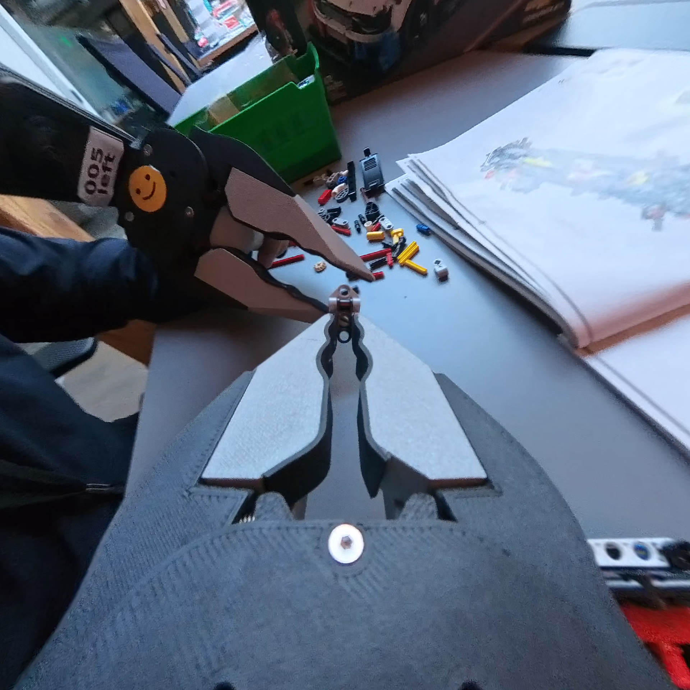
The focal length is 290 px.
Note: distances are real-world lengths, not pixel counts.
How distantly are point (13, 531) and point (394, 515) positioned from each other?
11.11 inches

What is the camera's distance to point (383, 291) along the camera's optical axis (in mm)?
241

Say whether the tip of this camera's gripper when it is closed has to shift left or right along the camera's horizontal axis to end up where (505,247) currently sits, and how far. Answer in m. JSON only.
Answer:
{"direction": "right", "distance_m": 0.105}

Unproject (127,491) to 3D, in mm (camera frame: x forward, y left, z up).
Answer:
(227, 171, -115)

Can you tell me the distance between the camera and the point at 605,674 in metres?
0.038

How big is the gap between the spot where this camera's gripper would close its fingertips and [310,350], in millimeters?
51

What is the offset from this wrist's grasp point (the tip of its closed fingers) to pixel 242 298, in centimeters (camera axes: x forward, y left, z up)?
(2.9, 6.4, 1.5)

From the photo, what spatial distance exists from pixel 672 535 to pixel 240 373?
10.36 inches

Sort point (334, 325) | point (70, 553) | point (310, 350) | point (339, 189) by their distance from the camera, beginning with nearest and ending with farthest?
point (310, 350) < point (334, 325) < point (70, 553) < point (339, 189)

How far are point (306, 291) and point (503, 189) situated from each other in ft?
0.602

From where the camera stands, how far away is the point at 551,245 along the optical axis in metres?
0.179

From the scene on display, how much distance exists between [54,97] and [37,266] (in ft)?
0.872

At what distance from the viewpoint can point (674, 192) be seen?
0.168m

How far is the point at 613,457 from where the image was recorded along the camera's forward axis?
0.129 metres

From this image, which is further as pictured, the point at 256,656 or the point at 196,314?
the point at 196,314

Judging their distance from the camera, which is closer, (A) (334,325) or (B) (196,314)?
(A) (334,325)

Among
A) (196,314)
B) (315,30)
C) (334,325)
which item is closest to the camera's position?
(334,325)

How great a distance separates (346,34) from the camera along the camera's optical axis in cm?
47.8

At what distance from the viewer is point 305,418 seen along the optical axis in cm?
7.9

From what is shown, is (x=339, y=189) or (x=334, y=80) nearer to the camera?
(x=339, y=189)

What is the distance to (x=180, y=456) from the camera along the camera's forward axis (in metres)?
0.068

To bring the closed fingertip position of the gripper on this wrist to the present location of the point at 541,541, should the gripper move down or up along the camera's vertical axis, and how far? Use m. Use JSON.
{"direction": "down", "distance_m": 0.051}

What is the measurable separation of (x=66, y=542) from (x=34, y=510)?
35mm

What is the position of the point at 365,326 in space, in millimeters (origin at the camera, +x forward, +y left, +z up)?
(122, -9, 8)

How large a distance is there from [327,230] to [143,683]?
0.170 m

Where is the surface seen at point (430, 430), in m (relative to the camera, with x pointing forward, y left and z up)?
(0.076, -0.022, -0.022)

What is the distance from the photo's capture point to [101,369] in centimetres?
181.7
